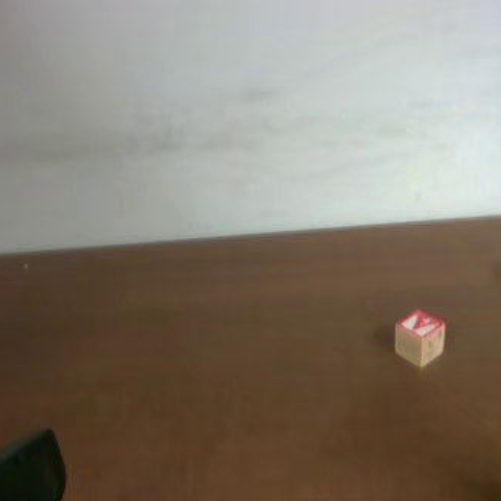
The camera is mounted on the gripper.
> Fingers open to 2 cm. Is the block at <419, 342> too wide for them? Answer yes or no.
yes
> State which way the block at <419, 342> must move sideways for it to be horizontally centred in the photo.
left
